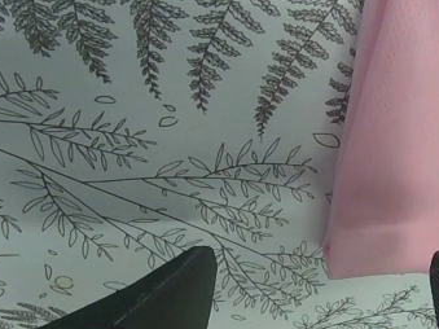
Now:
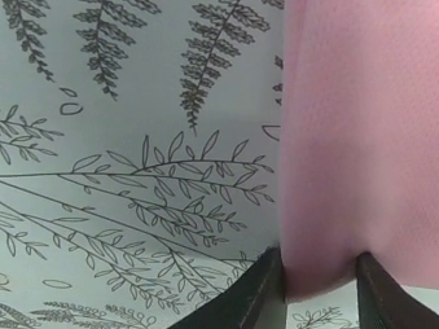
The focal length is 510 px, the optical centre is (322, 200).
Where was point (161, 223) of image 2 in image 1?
[219, 221]
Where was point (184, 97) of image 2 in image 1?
[258, 111]
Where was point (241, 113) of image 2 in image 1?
[299, 123]
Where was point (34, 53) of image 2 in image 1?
[150, 77]
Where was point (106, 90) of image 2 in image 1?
[199, 105]
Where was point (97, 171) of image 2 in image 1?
[176, 175]
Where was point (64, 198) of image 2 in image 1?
[143, 201]
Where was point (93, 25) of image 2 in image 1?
[201, 55]
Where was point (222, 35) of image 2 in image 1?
[294, 63]
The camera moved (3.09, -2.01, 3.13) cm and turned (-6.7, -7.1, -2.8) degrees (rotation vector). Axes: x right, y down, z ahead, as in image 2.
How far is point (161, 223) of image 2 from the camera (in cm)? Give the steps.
Same point in image 1: (219, 221)
Lens distortion: small
With the camera's turn undone = (219, 221) rotated by (6.7, 7.1, 2.8) degrees = (284, 158)
Disparity in x = 284 - 161 = 123 px
Pixels from centre = 284 - 322 = -38 px
Depth = (focal length × move right - pixels from centre × move ahead) / disparity = (510 × 3.09 - (-38) × 3.13) / 123 = (1575.9 - (-118.94)) / 123 = 1694.84 / 123 = 13.8 cm
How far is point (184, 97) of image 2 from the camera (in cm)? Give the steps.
Same point in image 1: (258, 111)
Lens distortion: small
With the camera's turn undone = (258, 111) rotated by (6.7, 7.1, 2.8) degrees = (327, 47)
Disparity in x = 327 - 184 = 143 px
Pixels from centre = 327 - 322 = 5 px
Depth = (focal length × move right - pixels from centre × move ahead) / disparity = (510 × 3.09 - 5 × 3.13) / 143 = (1575.9 - 15.65) / 143 = 1560.25 / 143 = 10.9 cm
